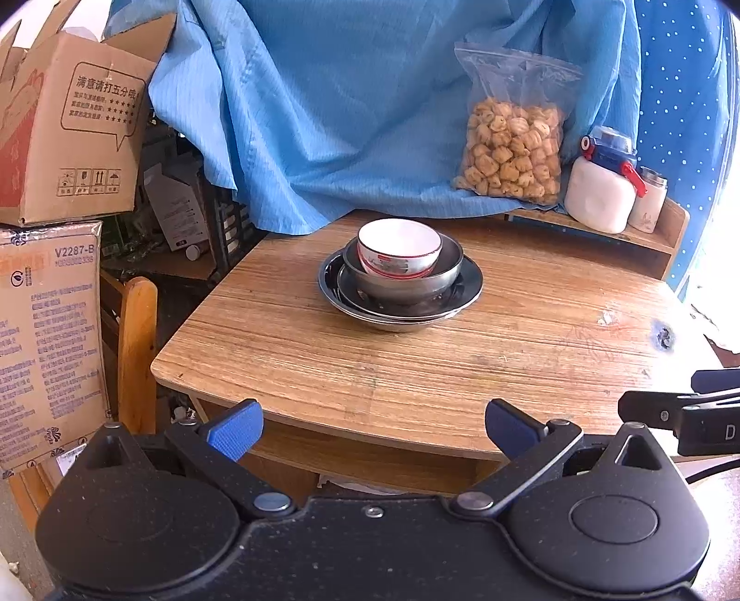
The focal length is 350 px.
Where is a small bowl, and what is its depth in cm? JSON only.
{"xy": [394, 247], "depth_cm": 33.6}
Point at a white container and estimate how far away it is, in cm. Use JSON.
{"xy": [600, 197], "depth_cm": 39.9}
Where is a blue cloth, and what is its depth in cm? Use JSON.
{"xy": [319, 109], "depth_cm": 44.7}
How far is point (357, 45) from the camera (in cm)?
35.9
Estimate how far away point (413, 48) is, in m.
0.364
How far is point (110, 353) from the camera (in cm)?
35.7
